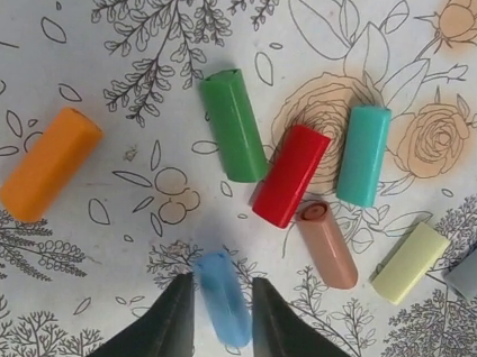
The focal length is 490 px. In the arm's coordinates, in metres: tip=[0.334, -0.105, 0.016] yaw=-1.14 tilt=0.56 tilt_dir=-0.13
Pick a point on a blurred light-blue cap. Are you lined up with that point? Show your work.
Blurred light-blue cap: at (222, 295)
Where the gripper would land: (226, 287)
Gap right in the image ≈ -0.002 m
Gap up in the image ≈ -0.001 m
Image right, in the arm's axes = (cos(yaw), sin(yaw)) = (cos(-1.14), sin(-1.14)) = (0.418, -0.909)
Image up, in the arm's axes = (-sin(yaw), cos(yaw)) = (0.909, 0.418)
Move = gap right × image right + gap up × image up = -0.002 × (0.418, -0.909) + (-0.001) × (0.909, 0.418) = (-0.002, 0.001) m
Goal = tip + move = (0.334, -0.105) + (-0.002, 0.001) = (0.332, -0.104) m
Length of the move = √((-0.002)² + 0.001²) = 0.002 m
Lined up (within 0.02 m)? 0.002 < 0.02, so yes
